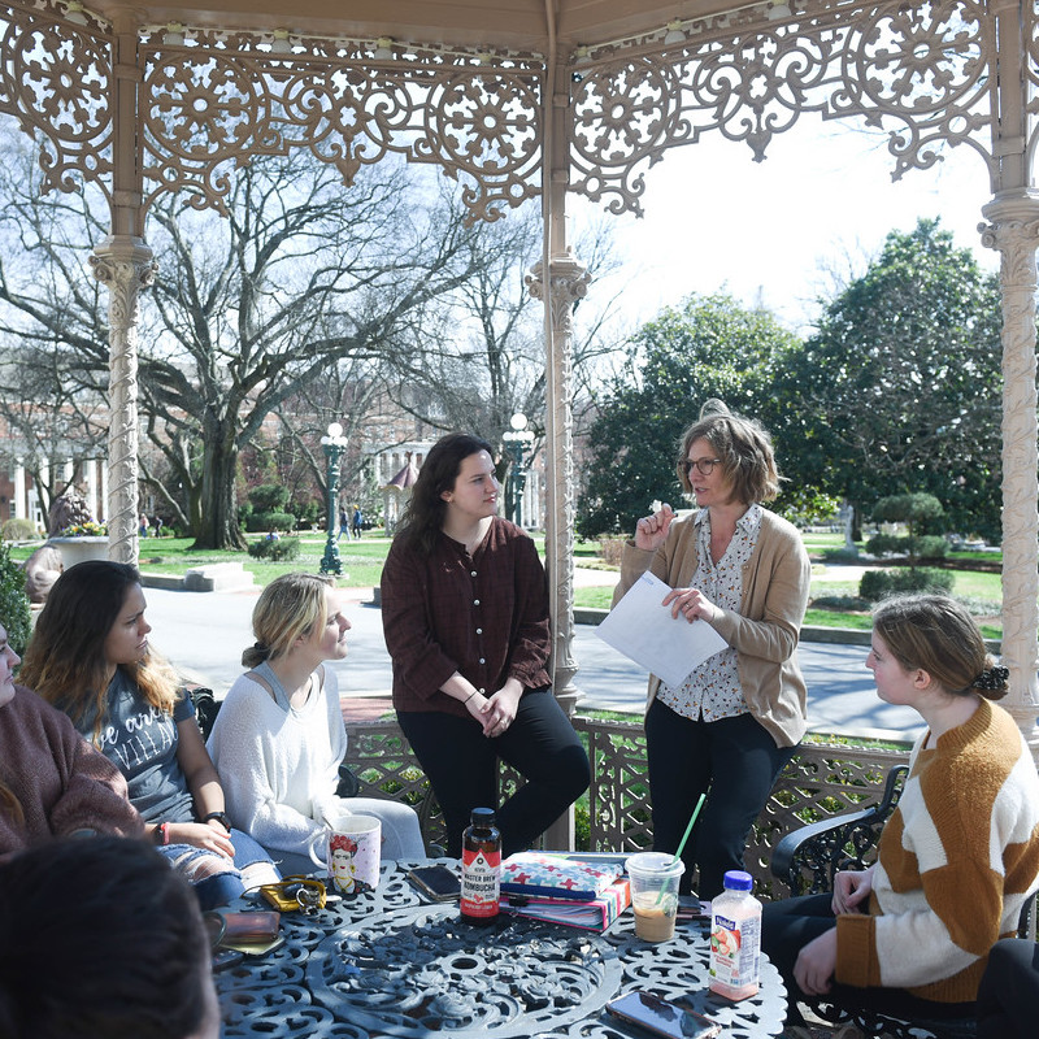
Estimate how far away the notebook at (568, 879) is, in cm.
210.2
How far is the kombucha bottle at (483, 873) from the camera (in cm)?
196.5
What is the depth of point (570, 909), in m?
2.012
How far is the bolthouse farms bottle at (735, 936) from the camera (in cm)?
169.7
